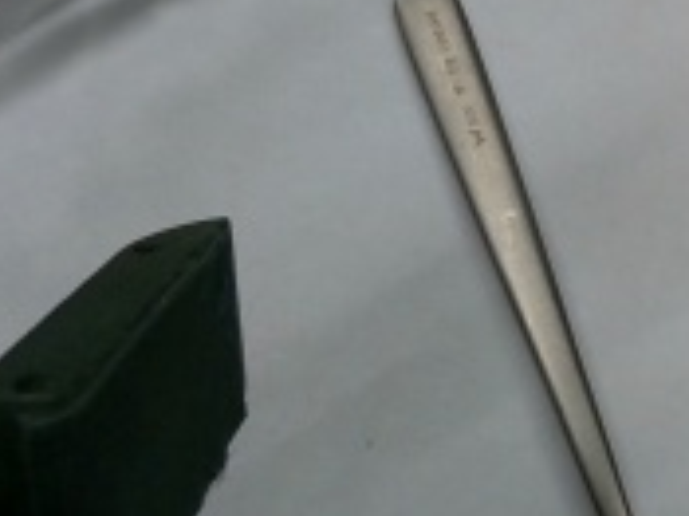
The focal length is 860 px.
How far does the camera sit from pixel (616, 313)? approximately 0.151 meters
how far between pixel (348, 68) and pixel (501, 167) approximately 0.036 meters
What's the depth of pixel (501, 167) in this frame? approximately 0.159 meters
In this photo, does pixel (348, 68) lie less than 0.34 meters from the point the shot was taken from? yes
